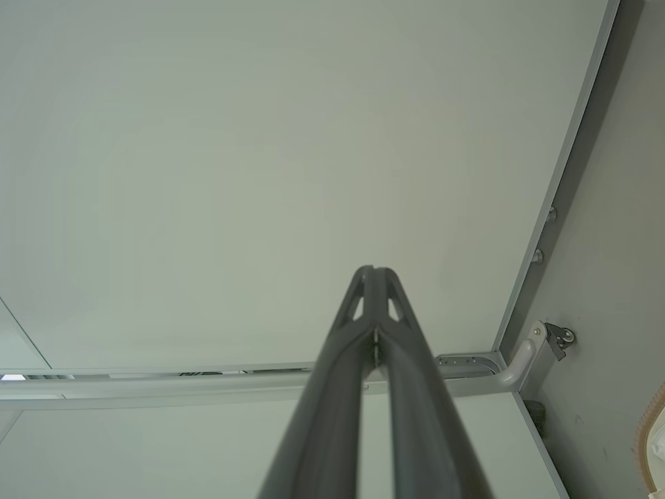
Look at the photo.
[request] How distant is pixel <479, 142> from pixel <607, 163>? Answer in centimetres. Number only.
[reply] 23.6
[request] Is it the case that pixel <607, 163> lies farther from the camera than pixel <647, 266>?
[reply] yes
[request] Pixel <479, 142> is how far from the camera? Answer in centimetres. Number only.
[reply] 57.5
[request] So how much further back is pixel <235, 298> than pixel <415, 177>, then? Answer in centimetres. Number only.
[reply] 14.6
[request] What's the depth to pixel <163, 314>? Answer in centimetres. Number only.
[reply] 78.6
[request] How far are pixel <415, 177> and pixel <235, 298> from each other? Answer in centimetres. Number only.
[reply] 45.9
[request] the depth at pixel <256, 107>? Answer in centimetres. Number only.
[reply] 55.2
